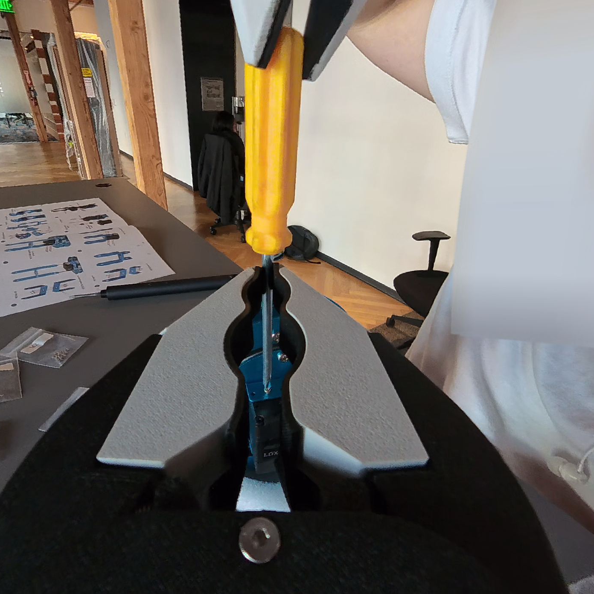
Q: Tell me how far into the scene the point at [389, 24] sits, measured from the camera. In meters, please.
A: 0.313 m
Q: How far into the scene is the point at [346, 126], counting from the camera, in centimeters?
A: 276.0 cm
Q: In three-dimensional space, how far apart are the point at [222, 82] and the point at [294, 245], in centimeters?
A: 319.7 cm
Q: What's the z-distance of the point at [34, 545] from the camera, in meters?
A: 0.050 m
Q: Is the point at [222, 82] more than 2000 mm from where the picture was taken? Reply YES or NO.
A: YES
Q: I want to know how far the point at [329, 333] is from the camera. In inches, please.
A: 3.8 in
